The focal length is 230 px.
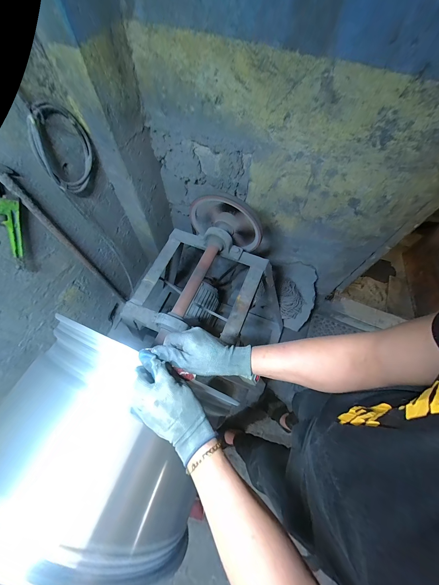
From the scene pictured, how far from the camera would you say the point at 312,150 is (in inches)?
25.61

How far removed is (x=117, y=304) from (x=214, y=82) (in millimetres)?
1035

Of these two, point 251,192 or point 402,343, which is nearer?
point 402,343

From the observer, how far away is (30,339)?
802 millimetres

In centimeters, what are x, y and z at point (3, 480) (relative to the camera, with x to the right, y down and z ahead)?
(-30.2, 26.3, 31.9)

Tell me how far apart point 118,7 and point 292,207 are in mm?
697

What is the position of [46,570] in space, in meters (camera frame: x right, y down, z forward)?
(-0.217, 0.347, 0.286)

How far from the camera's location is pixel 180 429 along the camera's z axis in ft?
1.053

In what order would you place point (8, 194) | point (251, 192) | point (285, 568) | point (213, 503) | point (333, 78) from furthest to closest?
point (251, 192) > point (8, 194) > point (333, 78) > point (213, 503) > point (285, 568)

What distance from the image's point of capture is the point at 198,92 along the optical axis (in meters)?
0.636

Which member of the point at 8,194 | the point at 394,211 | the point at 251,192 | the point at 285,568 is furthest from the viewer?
the point at 251,192

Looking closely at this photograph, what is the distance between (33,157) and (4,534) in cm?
73.5

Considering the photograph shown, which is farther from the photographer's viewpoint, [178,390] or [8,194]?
[8,194]

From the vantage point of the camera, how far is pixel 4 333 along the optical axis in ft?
2.332

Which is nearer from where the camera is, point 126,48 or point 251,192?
point 126,48

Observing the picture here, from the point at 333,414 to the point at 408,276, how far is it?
129.2 centimetres

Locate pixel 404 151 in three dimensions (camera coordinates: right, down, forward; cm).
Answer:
(46.1, -35.4, 56.8)

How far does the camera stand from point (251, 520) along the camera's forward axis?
0.253 m

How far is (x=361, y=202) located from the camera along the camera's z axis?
718 mm

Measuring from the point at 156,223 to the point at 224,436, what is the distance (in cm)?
100.9

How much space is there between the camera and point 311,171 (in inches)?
27.68

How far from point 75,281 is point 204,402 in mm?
742

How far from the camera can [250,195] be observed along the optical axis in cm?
86.0
